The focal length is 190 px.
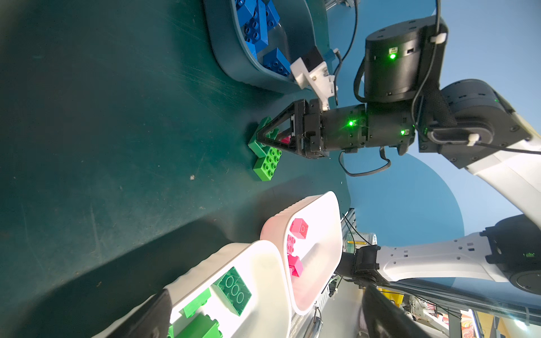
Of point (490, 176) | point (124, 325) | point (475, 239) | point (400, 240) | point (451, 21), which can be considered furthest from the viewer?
point (400, 240)

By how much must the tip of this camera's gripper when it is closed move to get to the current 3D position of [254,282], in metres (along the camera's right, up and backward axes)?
(-0.021, -0.098, -0.203)

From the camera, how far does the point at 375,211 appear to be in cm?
73.8

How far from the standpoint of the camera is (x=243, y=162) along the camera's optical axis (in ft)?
1.00

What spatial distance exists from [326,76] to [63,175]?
0.31 meters

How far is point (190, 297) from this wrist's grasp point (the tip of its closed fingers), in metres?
0.11

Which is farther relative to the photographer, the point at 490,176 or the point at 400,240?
the point at 400,240

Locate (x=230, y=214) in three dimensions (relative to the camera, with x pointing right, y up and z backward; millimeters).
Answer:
(-56, -47, -279)

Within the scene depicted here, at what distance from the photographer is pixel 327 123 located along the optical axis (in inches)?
10.04

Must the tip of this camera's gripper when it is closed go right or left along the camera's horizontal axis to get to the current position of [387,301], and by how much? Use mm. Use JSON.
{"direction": "right", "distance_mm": 50}

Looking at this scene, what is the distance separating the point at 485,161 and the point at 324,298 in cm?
46.5

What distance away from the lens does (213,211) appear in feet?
0.84

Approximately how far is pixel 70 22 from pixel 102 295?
0.22 meters

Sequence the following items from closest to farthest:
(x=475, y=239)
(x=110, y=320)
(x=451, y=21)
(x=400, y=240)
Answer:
(x=110, y=320) → (x=475, y=239) → (x=451, y=21) → (x=400, y=240)

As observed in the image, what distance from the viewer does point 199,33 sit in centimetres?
25.0

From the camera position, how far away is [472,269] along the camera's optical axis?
0.32m

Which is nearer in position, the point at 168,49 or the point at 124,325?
the point at 124,325

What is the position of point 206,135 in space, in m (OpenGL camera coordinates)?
(-0.082, 0.056, -0.253)

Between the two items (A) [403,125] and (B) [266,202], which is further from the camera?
(B) [266,202]

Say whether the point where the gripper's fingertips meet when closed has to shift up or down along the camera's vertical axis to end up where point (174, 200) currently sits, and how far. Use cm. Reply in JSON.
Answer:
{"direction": "up", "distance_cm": 2.9}

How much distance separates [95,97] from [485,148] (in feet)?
1.21

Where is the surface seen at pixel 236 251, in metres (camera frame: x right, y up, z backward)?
(-0.038, -0.081, -0.229)

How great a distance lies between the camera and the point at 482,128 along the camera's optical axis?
18.0cm

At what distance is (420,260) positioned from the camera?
1.259 ft

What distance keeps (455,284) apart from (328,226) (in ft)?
1.77

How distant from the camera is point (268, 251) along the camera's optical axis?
257 millimetres

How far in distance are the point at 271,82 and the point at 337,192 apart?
0.46 m
